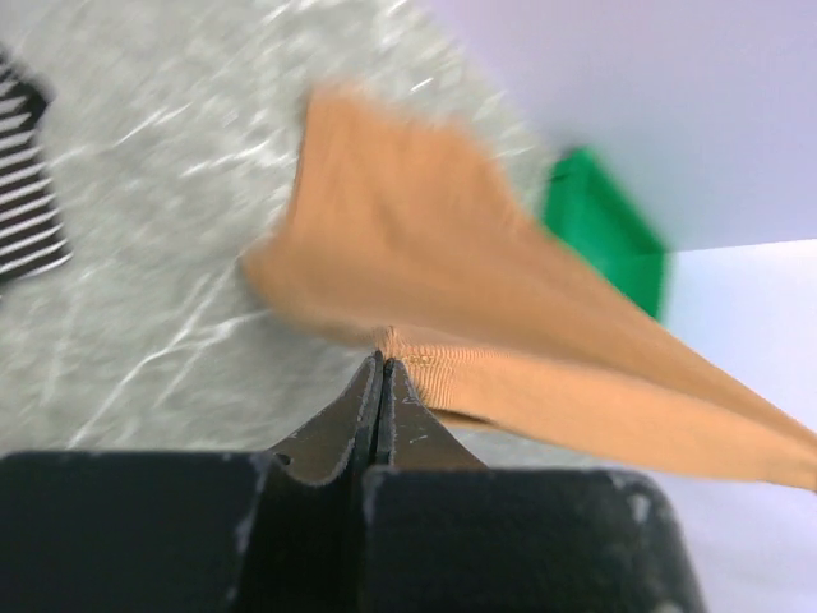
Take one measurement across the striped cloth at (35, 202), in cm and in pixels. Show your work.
Physical size ≈ 12.9 cm
Edge pixels: (35, 84), (35, 273)
Apparent size = 273 − 84 = 189 px
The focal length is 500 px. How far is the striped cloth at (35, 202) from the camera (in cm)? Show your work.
Depth = focal length × physical size / apparent size = 500 × 12.9 / 189 = 34.1 cm
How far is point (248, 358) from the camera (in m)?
0.439
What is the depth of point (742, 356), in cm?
81.7
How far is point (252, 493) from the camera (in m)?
0.033
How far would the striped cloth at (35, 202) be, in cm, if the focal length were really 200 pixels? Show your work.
Depth = focal length × physical size / apparent size = 200 × 12.9 / 189 = 13.7 cm
